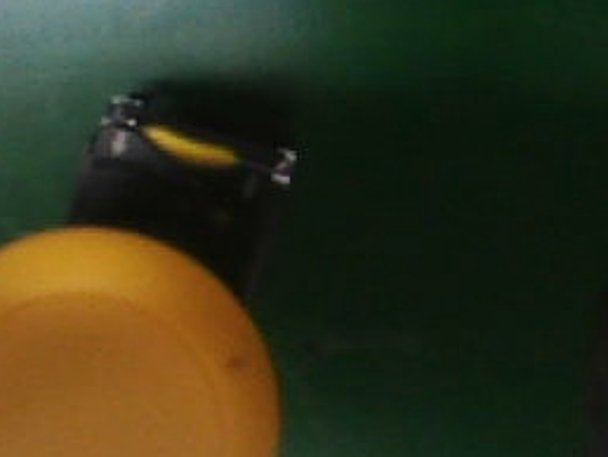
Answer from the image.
**Question:** Tell me how far into the scene pixel (425, 12) sits, measured from the camera. Spell it out.
**Answer:** Eighteen centimetres.

**Question:** Give me the range from the camera to pixel (149, 182). Spell it out.
**Answer:** Sixteen centimetres.

**Question:** Distance, pixel (29, 62) to pixel (439, 387)? Spell it out.
**Answer:** Eight centimetres.

**Question:** Straight-line distance, pixel (279, 3) to pixel (604, 166)? Spell it out.
**Answer:** Six centimetres.

**Question:** How long would a straight line from pixel (425, 12) to pixel (149, 182) be? Spell it out.
**Answer:** Five centimetres.

**Question:** Tell me which of pixel (111, 170) and pixel (439, 387) is more distant from the lens.
**Answer:** Pixel (439, 387).

